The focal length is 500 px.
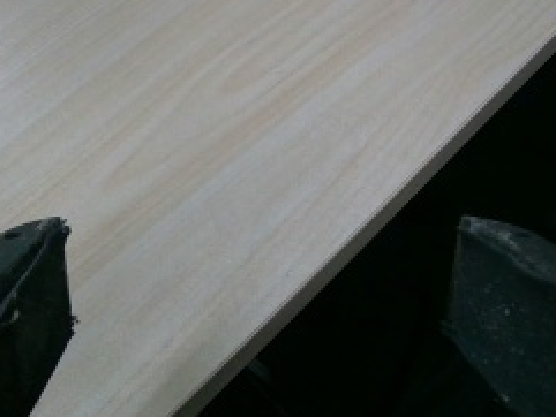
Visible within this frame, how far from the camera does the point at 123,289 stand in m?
0.133

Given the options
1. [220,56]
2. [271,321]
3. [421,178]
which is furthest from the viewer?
[220,56]

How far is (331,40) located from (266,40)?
0.073ft

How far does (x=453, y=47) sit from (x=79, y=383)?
5.93 inches

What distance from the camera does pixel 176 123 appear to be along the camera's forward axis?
0.161 meters

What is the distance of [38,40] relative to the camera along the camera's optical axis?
0.188m

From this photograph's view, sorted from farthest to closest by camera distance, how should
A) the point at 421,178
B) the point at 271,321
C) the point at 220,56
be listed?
the point at 220,56, the point at 421,178, the point at 271,321

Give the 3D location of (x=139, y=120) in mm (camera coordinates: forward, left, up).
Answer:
(163, 46, 29)

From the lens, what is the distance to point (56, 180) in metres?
0.153

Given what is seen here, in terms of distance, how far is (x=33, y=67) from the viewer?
0.592 feet

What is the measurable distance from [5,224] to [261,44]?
4.13 inches

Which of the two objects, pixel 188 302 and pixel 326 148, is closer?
pixel 188 302

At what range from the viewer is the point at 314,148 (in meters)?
0.152

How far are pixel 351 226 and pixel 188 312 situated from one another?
49 mm

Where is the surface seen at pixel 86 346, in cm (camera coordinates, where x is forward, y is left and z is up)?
(12.6, 5.0, -3.6)

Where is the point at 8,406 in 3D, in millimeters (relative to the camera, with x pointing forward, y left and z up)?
(67, 38, -28)

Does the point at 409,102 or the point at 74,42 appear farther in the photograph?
the point at 74,42

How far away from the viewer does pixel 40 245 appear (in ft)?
0.259

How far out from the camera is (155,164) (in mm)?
153

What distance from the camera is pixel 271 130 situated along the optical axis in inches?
6.17

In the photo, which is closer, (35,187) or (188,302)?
(188,302)

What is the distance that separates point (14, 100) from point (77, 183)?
0.050 meters

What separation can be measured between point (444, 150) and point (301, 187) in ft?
0.141
